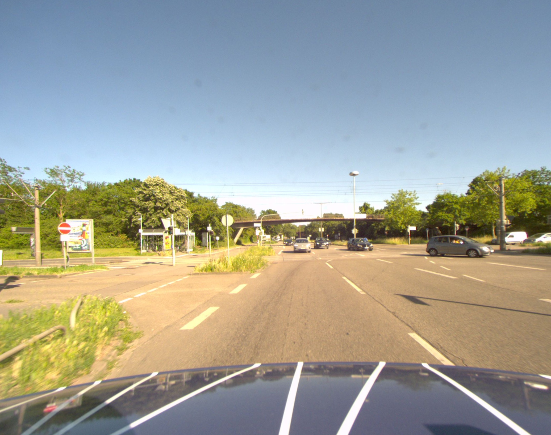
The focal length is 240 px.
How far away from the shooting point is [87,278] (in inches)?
499

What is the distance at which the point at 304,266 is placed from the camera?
14.6m

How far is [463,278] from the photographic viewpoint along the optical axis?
8347mm

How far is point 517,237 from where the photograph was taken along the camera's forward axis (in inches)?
1138

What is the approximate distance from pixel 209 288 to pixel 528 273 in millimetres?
12957

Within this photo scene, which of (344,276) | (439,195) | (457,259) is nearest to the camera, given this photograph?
(344,276)

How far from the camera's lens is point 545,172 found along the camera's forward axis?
44.7 meters

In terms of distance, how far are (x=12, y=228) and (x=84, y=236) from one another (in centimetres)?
4192

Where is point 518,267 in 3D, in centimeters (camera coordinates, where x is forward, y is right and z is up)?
(1055, 1205, -242)

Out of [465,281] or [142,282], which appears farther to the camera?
[142,282]

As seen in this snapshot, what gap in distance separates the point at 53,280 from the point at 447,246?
22789mm

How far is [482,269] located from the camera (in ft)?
33.4

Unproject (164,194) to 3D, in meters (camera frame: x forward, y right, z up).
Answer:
(36.57, -15.31, 3.06)

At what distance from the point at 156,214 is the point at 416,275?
112ft

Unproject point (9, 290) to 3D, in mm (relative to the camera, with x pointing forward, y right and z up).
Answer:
(9967, -9793, -2787)

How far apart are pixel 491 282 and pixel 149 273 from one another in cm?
1588

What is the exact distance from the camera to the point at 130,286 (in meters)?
10.1

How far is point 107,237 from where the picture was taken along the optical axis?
3755 centimetres

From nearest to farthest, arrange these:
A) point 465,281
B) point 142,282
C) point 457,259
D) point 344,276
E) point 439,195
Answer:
1. point 465,281
2. point 344,276
3. point 142,282
4. point 457,259
5. point 439,195

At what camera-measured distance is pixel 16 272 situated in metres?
13.2

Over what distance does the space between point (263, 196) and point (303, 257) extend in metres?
6.12

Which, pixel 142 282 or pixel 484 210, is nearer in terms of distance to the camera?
pixel 142 282

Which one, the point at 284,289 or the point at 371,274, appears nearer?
the point at 284,289
